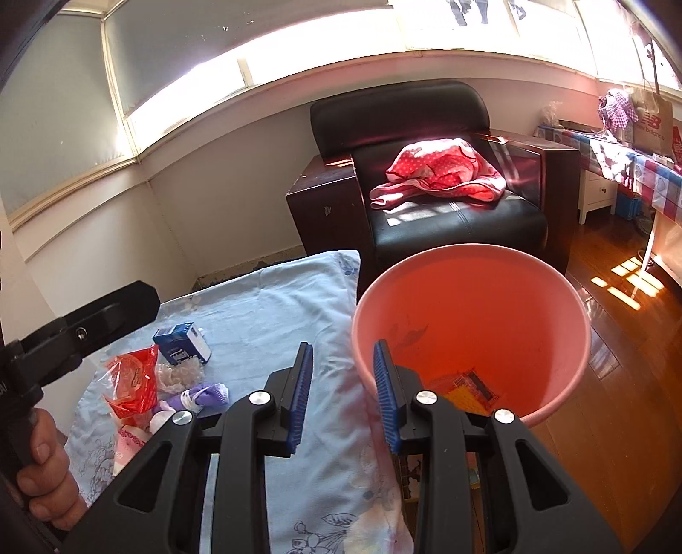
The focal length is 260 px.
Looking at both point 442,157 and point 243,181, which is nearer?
point 442,157

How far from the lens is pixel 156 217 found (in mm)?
1217

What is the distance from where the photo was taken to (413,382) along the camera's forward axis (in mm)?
89

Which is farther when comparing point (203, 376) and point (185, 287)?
point (185, 287)

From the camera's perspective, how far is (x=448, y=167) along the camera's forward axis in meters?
0.79

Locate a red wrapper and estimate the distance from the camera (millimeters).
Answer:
(130, 379), 216 millimeters

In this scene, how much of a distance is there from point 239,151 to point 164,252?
71.2 cm

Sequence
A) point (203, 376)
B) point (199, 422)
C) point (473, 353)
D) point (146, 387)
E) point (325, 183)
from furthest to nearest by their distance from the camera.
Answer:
point (325, 183) > point (473, 353) > point (203, 376) > point (146, 387) > point (199, 422)

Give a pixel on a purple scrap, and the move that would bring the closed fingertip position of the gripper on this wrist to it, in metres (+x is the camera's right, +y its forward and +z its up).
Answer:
[204,394], offset (-0.145, 0.100, -0.083)

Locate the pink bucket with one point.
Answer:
(570, 307)

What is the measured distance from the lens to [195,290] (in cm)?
147.5

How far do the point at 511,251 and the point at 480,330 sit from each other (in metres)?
0.12

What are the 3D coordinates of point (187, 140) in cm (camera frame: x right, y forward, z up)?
(-79.7, 103.8, 72.1)

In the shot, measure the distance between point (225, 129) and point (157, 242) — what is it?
0.73 metres

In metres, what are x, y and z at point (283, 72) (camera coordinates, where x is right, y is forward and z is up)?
(-0.294, 0.981, 1.042)

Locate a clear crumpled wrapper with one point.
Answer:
[179,375]

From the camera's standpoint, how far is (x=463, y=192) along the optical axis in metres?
0.75

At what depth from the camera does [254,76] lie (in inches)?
38.24

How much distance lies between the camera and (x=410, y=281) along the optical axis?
0.978ft

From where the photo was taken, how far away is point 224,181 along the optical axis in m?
1.22

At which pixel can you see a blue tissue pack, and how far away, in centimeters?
(179, 343), 28.4 centimeters

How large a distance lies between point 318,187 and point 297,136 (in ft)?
2.40
